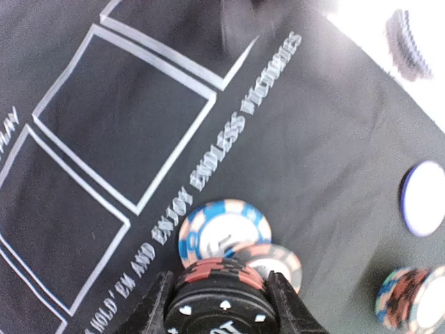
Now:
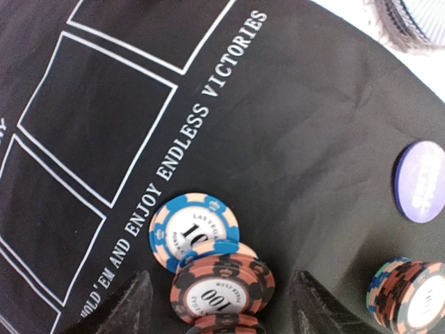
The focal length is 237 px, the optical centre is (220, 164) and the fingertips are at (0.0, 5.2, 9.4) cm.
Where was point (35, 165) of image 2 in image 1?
[50, 162]
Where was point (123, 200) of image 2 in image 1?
[150, 204]
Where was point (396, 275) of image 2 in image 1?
[405, 280]
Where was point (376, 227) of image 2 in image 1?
[385, 238]
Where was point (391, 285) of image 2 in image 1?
[401, 289]
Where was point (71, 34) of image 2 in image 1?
[104, 30]
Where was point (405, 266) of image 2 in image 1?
[412, 273]
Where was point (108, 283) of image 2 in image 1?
[127, 292]
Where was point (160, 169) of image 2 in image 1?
[193, 176]
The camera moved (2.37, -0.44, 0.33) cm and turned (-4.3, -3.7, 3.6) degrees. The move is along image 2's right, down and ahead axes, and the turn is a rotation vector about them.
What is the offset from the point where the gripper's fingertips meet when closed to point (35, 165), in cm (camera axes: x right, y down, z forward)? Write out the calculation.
Match in image 1: (50, 162)
Lens distortion: too large to triangulate
Estimated depth ≈ 11.6 cm
Right of the camera ≈ -11.5 cm
Down from the camera ≈ 0.1 cm
From the fingertips = (right, down, depth) − fingertips = (-11.5, 0.1, 11.6) − (0.0, 5.2, 9.4) = (-11.5, -5.1, 2.2) cm
If I closed now, would that point be between the fingertips? no
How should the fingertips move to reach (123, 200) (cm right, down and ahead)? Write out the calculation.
Match in image 1: (150, 204)
Lens distortion: too large to triangulate
Estimated depth ≈ 11.2 cm
Right of the camera ≈ -4.9 cm
Down from the camera ≈ 1.8 cm
From the fingertips = (right, down, depth) − fingertips = (-4.9, 1.8, 11.2) − (0.0, 5.2, 9.4) = (-4.9, -3.4, 1.8) cm
If I closed now, would that point be between the fingertips? no
